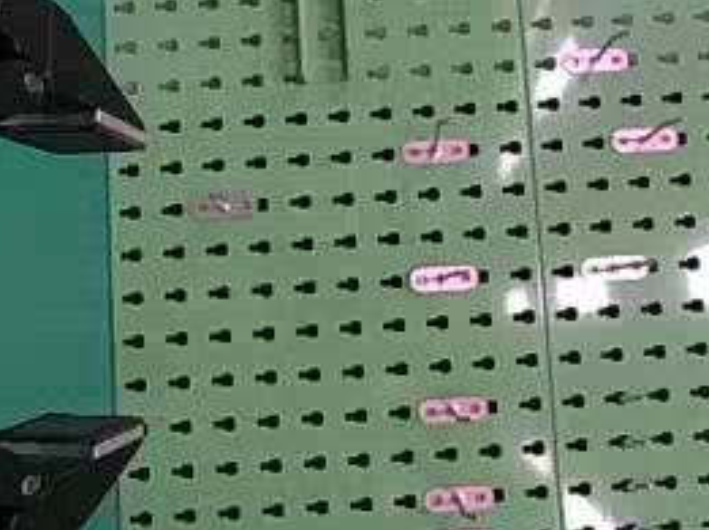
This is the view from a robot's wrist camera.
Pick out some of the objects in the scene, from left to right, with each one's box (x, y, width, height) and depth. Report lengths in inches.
- pink plastic hook plate: [402, 139, 71, 27], 28.0 in
- pink plastic hook plate: [407, 266, 74, 28], 27.6 in
- pink plastic hook plate: [418, 397, 74, 27], 27.4 in
- pink plastic hook plate: [424, 484, 73, 32], 27.1 in
- pink plastic hook plate: [562, 49, 71, 27], 28.5 in
- pink plastic hook plate: [581, 255, 76, 28], 27.9 in
- pink plastic hook plate: [611, 128, 71, 27], 28.2 in

